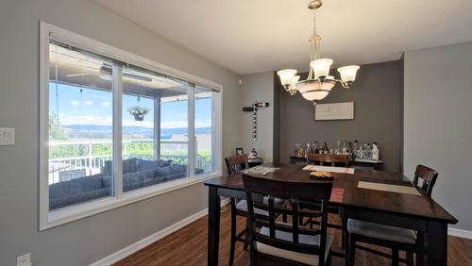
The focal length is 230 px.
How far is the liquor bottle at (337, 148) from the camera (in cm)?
392.8
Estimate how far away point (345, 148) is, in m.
3.824
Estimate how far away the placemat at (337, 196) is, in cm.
157.5
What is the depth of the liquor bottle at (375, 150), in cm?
354.1
